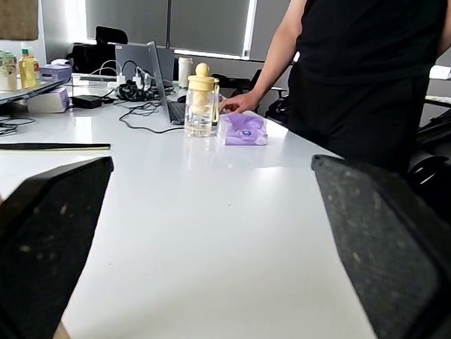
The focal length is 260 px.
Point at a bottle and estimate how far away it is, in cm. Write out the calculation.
Location: (202, 89)
Endpoints: (186, 99), (216, 101)
Span in pixels = √((216 − 186)² + (101 − 99)²) = 30 px
True span ≈ 7.8 cm
Depth = focal length × true span ÷ span in pixels = 260 × 7.8 ÷ 30 = 67.6 cm
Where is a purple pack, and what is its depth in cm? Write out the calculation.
Location: (238, 128)
Endpoints: (218, 129), (265, 129)
Span in pixels = 265 − 218 = 47 px
True span ≈ 12.2 cm
Depth = focal length × true span ÷ span in pixels = 260 × 12.2 ÷ 47 = 67.5 cm
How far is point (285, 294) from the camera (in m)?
0.253
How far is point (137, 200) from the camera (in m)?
0.383
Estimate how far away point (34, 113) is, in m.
0.776
